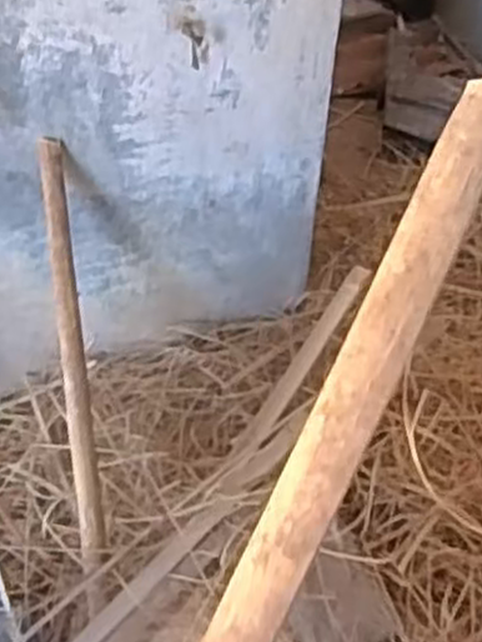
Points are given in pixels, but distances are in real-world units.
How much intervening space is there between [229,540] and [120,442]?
20.5cm

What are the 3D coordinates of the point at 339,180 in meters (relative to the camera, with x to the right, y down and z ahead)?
(0.170, -0.247, 1.532)

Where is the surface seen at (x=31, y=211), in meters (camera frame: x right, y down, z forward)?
(-0.240, -0.125, 0.987)

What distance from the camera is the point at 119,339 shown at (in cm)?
119.5

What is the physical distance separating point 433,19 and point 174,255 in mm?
1062

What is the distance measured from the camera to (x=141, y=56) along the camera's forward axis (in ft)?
2.924

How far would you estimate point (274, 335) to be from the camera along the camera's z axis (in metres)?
1.252

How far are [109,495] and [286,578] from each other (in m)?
0.817

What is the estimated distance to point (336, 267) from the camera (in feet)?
4.462

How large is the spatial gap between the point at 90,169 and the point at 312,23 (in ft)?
0.976

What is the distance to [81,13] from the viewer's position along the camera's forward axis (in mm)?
829

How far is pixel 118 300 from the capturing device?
1.139 metres

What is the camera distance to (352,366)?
28.7cm

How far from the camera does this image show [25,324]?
3.651 ft

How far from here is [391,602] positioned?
98.2 centimetres

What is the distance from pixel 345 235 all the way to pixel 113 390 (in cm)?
48.6

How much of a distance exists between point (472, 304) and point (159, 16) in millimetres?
679

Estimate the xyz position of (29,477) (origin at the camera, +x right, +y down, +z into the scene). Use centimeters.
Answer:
(-26.0, 18.9, 109.1)
